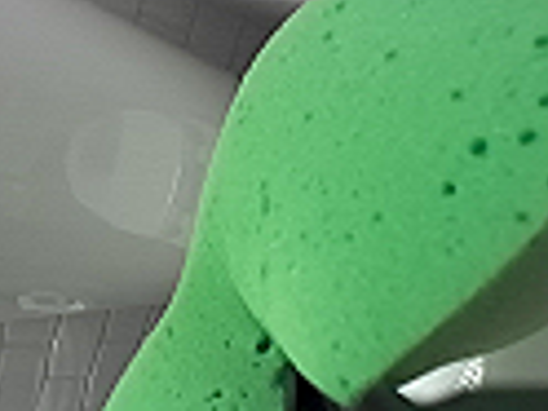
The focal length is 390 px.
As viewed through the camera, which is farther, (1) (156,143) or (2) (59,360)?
(2) (59,360)

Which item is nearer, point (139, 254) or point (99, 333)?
point (139, 254)

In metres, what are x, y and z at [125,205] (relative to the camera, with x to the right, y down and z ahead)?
(-0.159, 0.000, 0.406)

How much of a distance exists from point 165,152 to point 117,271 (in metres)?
0.148

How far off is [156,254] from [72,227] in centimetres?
9.8

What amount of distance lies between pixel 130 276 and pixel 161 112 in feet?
0.632

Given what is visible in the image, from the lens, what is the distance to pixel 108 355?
710 mm

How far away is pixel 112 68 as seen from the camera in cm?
38.5

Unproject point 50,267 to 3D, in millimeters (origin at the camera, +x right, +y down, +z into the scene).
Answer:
(-236, 66, 395)

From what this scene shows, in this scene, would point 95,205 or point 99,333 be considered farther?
point 99,333

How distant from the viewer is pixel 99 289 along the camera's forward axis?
1.437 ft

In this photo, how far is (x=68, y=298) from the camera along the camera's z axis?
1.407 ft

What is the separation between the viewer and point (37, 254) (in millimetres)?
381

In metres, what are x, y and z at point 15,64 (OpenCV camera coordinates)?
(-0.232, -0.127, 0.333)

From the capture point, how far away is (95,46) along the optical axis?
375mm

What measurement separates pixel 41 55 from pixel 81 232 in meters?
0.174

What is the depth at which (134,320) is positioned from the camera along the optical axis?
713 millimetres

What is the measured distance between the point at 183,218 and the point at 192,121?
0.112 metres

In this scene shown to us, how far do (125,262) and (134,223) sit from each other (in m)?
0.051

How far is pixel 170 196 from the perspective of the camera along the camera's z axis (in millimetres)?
428

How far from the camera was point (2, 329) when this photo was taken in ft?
1.936
